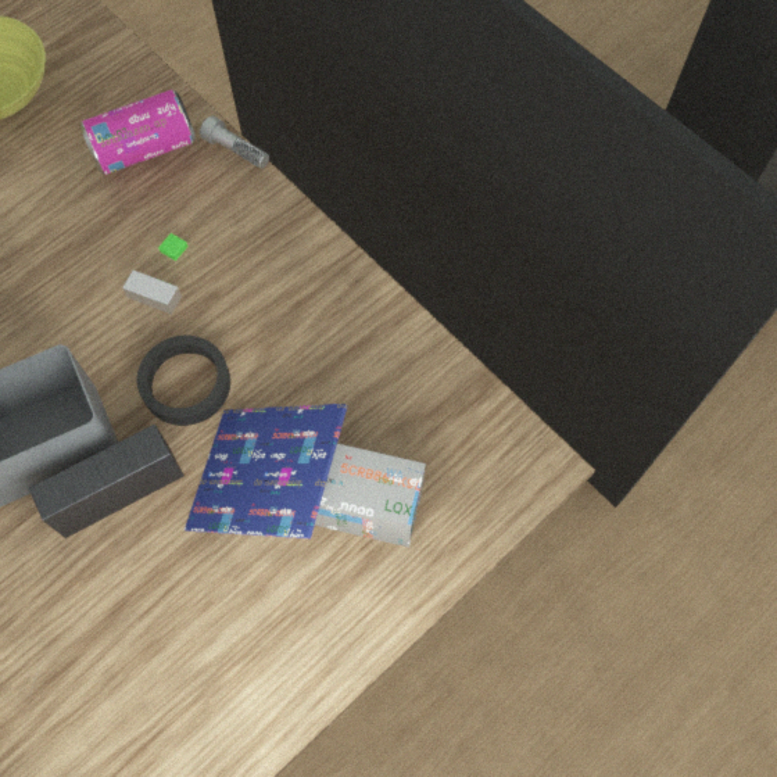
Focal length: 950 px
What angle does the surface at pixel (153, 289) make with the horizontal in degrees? 1°
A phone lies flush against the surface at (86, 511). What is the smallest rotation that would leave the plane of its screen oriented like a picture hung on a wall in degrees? 0°
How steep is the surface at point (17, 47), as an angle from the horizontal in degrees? 50°
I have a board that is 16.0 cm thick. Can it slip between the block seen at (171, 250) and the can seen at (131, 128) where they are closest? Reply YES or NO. NO
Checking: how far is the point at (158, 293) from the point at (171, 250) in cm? 6.5 cm
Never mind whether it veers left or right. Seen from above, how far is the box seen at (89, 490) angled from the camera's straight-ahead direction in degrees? 60°
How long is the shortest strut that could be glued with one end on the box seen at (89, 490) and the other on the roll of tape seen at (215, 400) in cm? 2.6 cm
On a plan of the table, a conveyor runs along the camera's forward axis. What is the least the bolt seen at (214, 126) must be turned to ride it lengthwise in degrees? 54°
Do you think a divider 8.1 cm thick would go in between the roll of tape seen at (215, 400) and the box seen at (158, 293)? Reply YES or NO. NO
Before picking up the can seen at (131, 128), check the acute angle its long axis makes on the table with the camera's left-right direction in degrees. 25°
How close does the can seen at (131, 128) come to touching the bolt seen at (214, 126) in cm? 0.7 cm
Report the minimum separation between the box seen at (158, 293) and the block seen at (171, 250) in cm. 3.9 cm
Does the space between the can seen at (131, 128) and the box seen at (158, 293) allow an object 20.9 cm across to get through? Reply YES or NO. NO
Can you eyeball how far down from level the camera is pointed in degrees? 67°
